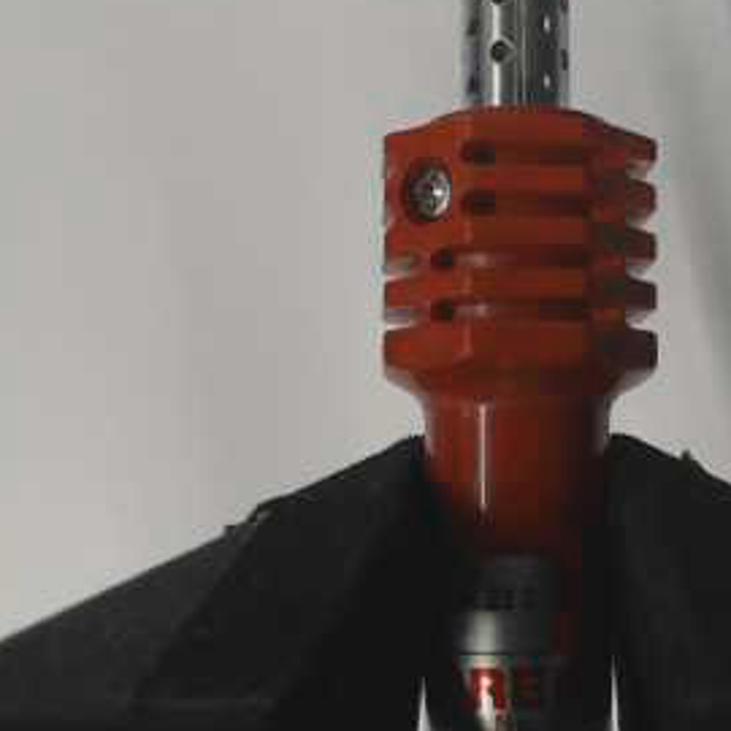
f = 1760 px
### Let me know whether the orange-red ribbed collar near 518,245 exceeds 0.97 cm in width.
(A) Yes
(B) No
A

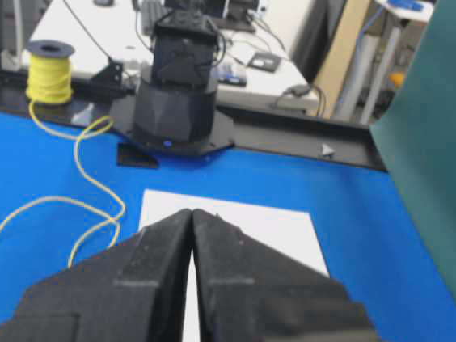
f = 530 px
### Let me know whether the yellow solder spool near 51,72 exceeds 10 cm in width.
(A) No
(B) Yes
A

